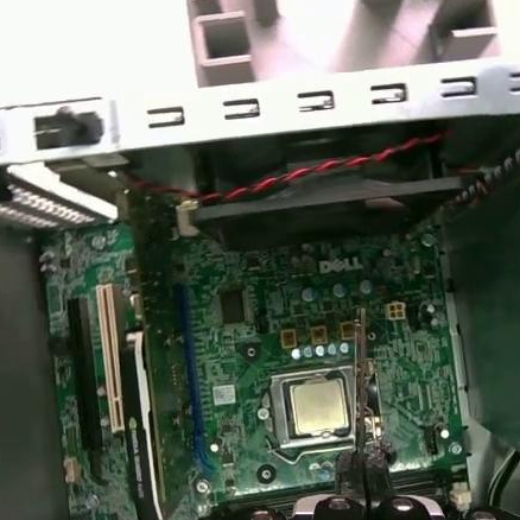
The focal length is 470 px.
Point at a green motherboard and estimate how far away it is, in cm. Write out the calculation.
Position in the image: (251, 329)
Opposite edges: (57, 386), (454, 347)
Span in the image = √((454 - 57)² + (386 - 347)²) = 399 px
True span ≈ 24.5 cm
Depth = focal length × true span / span in the image = 470 × 24.5 / 399 = 28.9 cm
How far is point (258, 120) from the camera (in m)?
0.138
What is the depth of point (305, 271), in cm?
29.4
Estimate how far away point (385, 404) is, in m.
0.294
